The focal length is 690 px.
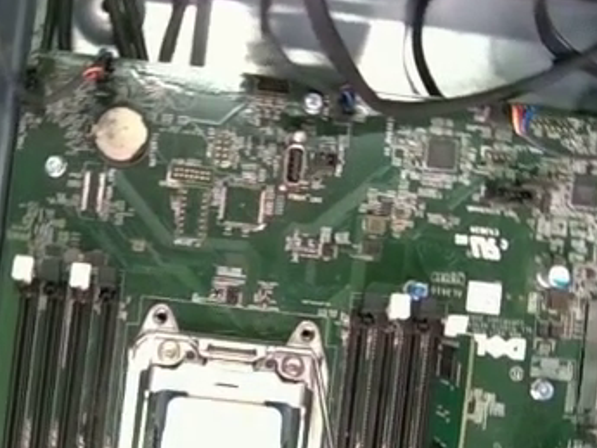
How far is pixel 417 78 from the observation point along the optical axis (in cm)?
28.9

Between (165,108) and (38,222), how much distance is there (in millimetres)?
65

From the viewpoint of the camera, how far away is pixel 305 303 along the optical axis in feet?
0.862

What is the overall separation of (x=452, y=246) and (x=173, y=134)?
11.5 centimetres

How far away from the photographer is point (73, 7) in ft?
0.903

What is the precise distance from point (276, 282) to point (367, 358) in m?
0.045

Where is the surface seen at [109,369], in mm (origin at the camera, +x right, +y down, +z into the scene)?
(-70, 54, 248)

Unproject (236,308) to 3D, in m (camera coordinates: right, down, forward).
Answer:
(-0.024, 0.032, 0.259)

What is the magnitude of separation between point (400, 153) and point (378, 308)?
6.3 centimetres

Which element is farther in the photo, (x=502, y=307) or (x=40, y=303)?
(x=502, y=307)

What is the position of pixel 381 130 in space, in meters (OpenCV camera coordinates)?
(0.031, -0.036, 0.273)

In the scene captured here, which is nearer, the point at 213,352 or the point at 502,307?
the point at 213,352

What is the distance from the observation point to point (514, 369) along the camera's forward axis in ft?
0.894

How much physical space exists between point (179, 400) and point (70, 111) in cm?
11.6

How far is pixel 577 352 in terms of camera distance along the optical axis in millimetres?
277

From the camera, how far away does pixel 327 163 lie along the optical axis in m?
0.266

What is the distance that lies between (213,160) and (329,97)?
0.050 m

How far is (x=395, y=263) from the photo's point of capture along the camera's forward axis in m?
0.269

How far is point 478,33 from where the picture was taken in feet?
0.973

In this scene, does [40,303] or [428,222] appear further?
[428,222]

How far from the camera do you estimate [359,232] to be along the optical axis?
26.8cm
